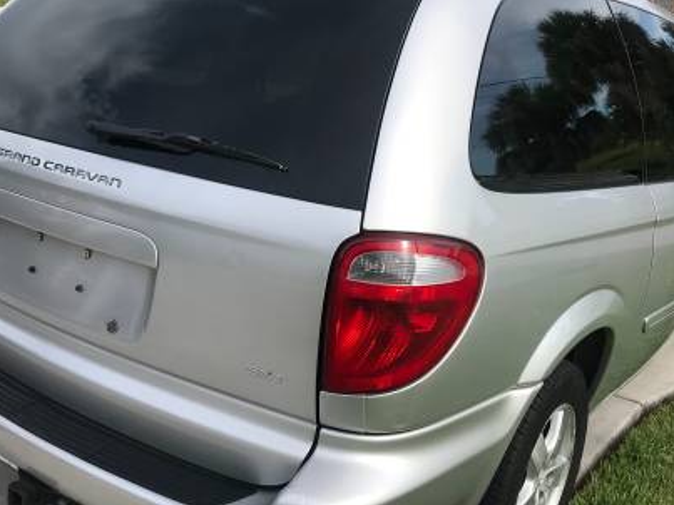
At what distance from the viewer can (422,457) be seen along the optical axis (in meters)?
2.07

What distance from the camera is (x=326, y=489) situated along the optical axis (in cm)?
194

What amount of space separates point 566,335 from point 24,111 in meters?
1.58

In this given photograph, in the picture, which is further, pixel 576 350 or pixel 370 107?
pixel 576 350

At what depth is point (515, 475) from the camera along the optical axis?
97.1 inches

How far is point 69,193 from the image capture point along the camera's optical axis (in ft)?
7.20

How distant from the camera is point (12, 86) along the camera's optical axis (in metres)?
2.52

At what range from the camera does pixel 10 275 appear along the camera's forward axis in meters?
2.39

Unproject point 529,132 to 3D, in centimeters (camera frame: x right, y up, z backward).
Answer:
(50, 31, -238)

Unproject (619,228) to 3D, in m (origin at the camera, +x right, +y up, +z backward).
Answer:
(0.82, 0.07, -2.68)

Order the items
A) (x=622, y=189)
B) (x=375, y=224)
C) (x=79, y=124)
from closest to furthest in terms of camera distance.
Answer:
(x=375, y=224), (x=79, y=124), (x=622, y=189)

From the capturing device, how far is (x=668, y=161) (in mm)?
3177

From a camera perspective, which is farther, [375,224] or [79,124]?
[79,124]

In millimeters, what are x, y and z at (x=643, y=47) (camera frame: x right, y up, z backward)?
(1065, 716, -3233)

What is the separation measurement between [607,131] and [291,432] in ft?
4.68

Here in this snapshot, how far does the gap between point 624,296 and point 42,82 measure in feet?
6.02

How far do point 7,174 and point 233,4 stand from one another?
29.1 inches

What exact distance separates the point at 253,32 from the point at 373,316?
78 cm

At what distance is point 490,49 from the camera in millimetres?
2273

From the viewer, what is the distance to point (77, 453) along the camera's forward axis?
85.6 inches

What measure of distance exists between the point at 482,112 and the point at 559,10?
2.28ft

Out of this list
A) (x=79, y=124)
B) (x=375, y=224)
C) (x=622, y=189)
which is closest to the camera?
(x=375, y=224)

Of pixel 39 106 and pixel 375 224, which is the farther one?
pixel 39 106
